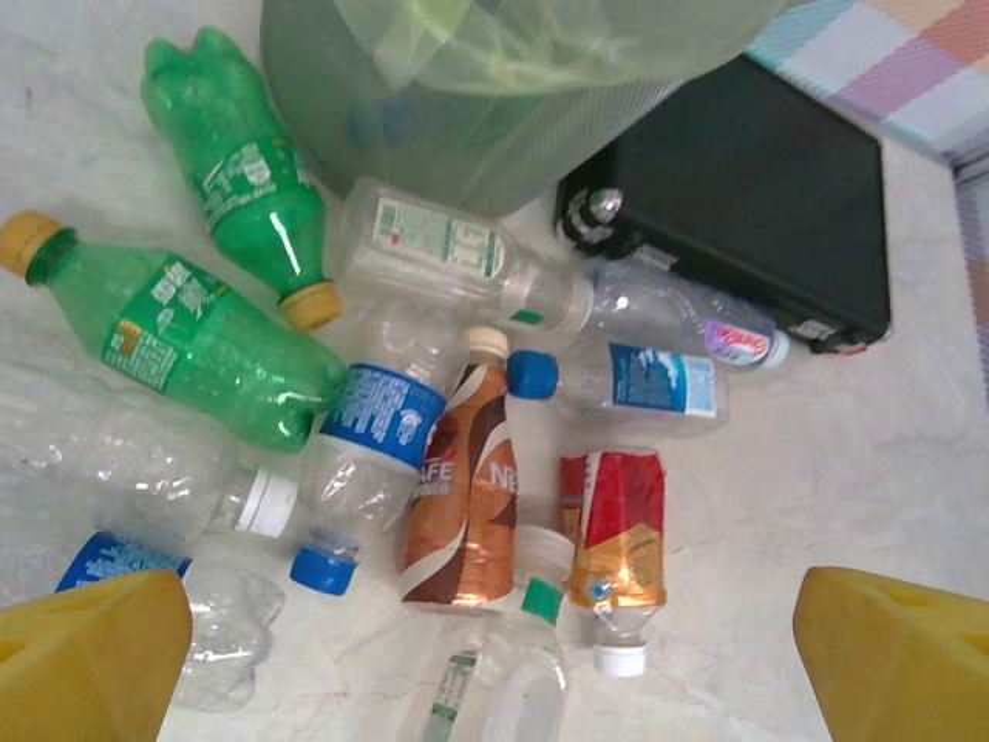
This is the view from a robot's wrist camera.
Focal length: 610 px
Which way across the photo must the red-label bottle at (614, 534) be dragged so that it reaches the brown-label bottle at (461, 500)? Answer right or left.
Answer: left
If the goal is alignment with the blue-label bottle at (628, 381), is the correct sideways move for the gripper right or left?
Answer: right
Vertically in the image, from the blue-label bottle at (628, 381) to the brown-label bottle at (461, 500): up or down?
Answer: down
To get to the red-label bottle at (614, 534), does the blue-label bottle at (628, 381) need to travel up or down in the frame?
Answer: down
